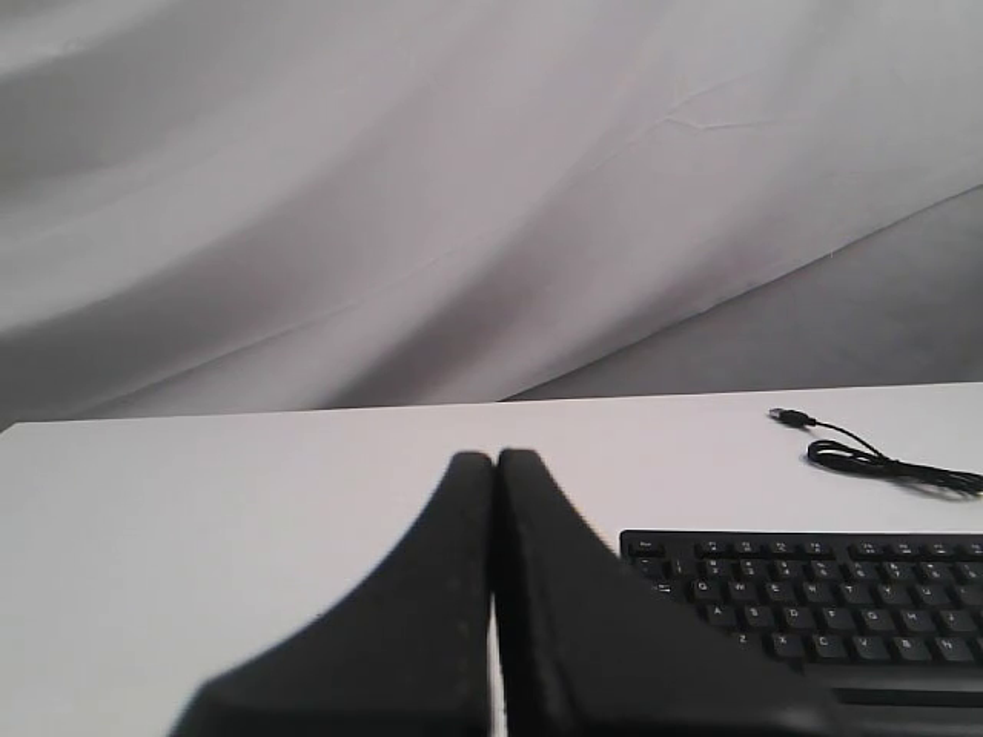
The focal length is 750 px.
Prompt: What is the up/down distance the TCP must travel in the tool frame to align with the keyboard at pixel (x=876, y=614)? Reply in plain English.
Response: Relative to where the jaws point in the wrist view, the keyboard at pixel (x=876, y=614) is 0.133 m down.

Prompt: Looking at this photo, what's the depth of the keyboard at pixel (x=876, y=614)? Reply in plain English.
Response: The keyboard at pixel (x=876, y=614) is at a depth of 0.294 m.

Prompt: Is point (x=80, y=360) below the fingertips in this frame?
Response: No.

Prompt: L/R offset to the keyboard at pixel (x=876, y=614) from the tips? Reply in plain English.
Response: The TCP must translate sideways to align with the keyboard at pixel (x=876, y=614), by 0.148 m to the right.

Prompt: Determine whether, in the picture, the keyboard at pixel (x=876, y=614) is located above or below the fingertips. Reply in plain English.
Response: In the picture, the keyboard at pixel (x=876, y=614) is below the fingertips.

